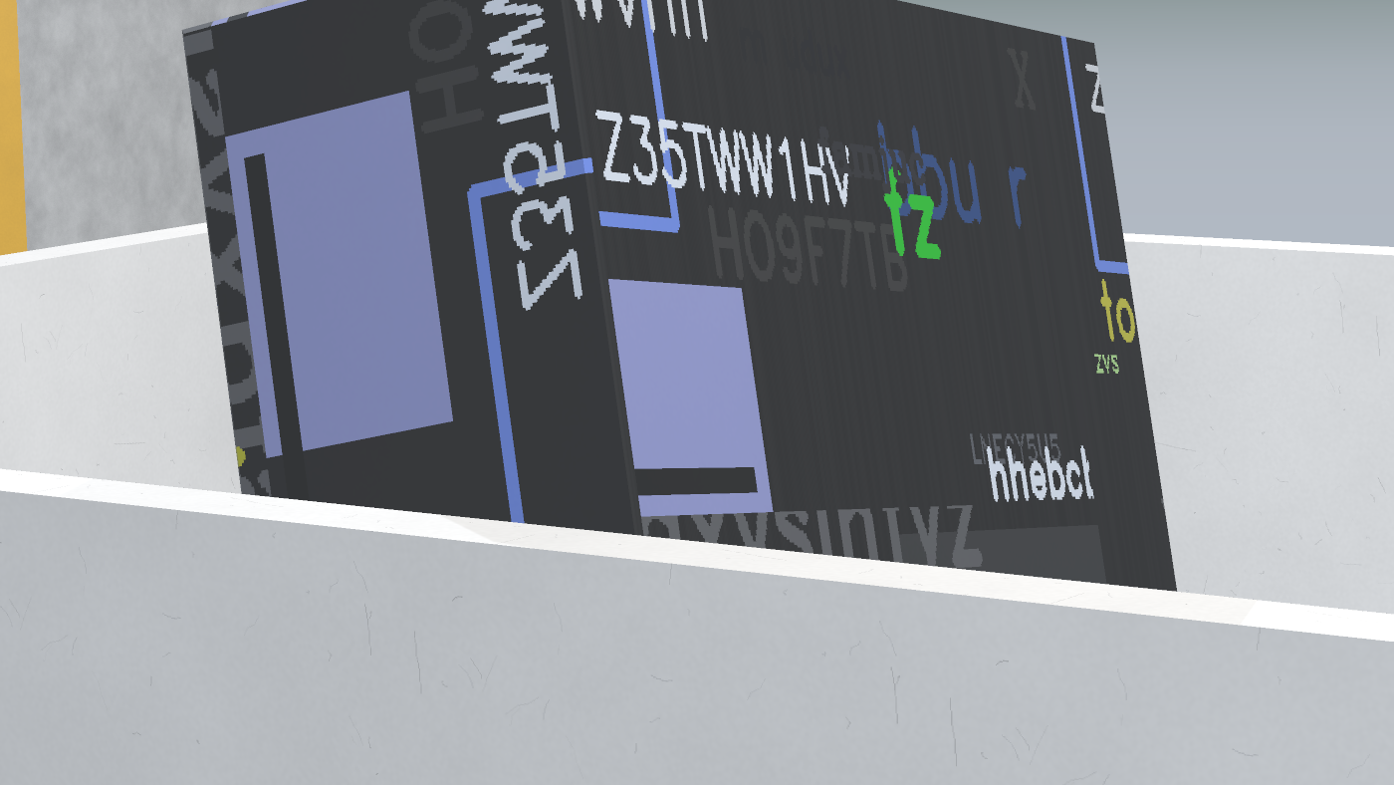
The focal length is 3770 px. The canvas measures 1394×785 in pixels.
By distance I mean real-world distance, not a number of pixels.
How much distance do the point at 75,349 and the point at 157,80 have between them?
426.6 centimetres

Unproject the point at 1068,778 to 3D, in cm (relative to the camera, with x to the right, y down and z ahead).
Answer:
(3.7, 3.9, 38.0)

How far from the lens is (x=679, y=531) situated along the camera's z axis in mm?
483

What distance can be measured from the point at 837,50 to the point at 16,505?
0.153 metres

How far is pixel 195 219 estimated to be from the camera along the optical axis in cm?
499.8

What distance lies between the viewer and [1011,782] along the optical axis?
0.383 meters

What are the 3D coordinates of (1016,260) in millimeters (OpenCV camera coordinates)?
(49, -20, 585)

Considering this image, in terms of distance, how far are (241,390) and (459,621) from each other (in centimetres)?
10.0

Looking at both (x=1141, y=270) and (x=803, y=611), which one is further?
(x=1141, y=270)

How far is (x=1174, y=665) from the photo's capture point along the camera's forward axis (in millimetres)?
372

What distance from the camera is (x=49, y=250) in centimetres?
69.8

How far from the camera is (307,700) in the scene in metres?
0.430

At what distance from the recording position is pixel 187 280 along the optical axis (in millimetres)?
719

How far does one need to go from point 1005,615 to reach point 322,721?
0.294ft

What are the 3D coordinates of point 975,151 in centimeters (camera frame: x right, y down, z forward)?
(4.3, -3.7, 57.9)

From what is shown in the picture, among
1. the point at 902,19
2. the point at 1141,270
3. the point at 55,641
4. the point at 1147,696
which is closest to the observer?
the point at 1147,696

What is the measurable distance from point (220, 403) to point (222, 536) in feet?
0.983

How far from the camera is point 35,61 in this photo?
4.653m

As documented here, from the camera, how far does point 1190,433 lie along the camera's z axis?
0.685 m

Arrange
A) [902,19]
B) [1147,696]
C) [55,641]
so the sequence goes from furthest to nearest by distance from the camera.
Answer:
[902,19] → [55,641] → [1147,696]

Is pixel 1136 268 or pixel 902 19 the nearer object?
pixel 902 19

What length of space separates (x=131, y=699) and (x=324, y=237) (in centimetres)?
8.2
